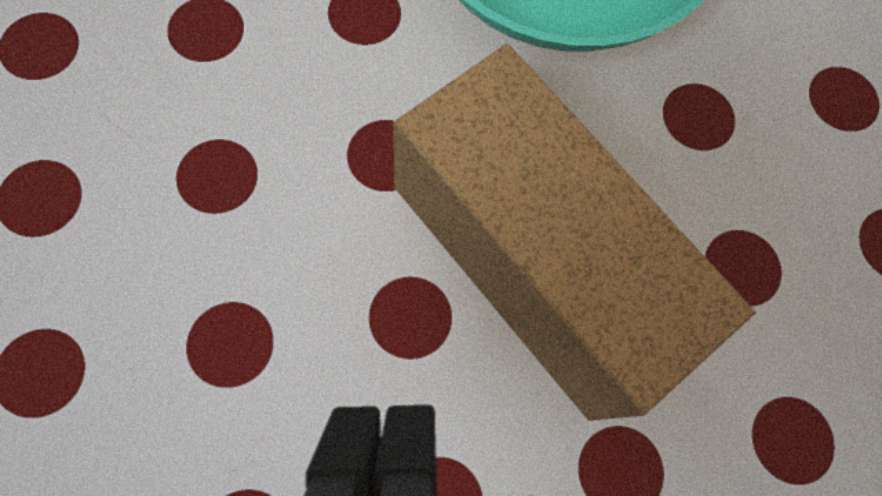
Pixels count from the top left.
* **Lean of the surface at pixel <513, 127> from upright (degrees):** 90°
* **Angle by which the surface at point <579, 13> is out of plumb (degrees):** 90°
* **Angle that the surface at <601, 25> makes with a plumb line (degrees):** 57°
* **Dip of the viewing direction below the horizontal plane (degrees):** 74°
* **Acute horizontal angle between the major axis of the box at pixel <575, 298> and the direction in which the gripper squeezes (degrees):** 52°
